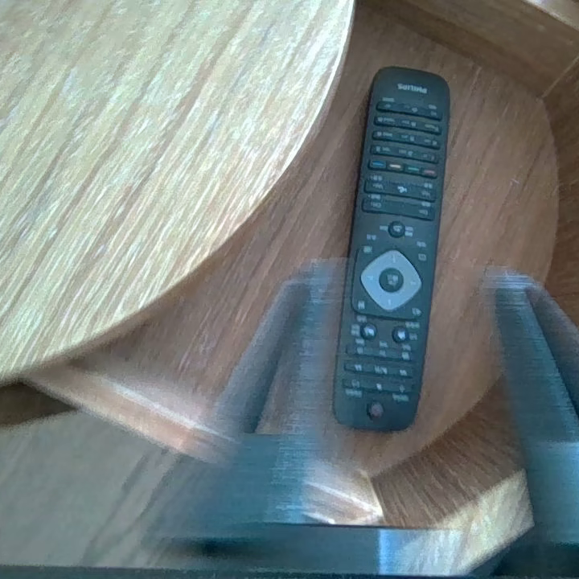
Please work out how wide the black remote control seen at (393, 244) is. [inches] 1.9 inches
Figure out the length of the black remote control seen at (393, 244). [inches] 8.5 inches
